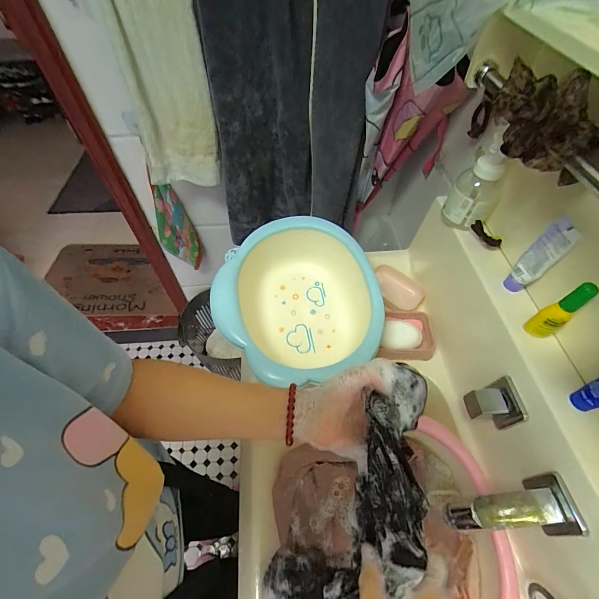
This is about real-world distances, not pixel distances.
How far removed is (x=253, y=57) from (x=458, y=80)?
359mm

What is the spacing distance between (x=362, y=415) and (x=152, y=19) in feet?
2.678

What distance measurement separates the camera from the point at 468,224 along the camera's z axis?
537 mm

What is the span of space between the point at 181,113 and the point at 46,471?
0.692 m

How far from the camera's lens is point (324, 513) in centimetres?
42.5

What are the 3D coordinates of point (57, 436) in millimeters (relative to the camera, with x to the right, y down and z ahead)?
(-165, 94, 221)

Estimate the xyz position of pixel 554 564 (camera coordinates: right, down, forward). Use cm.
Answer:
(30.8, 31.9, 38.9)

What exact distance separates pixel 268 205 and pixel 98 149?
46.6cm

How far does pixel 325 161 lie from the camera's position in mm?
790

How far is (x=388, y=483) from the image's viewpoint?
0.308 meters

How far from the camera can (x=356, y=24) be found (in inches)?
22.97

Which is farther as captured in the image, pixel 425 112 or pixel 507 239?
pixel 425 112

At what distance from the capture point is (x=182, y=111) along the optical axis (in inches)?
26.36

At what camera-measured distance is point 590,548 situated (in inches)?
14.63

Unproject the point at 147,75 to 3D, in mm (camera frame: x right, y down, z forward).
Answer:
(-301, -444, 640)

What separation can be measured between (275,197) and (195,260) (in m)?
0.370

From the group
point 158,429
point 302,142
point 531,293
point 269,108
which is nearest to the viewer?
point 158,429

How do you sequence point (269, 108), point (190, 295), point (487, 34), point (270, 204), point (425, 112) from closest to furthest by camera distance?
point (487, 34) → point (425, 112) → point (269, 108) → point (270, 204) → point (190, 295)

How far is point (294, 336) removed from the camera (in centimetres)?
61.4

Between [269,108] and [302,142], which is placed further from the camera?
[302,142]

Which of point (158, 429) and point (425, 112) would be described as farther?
point (425, 112)

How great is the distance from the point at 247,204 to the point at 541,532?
32.20 inches

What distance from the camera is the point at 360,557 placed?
1.048 feet
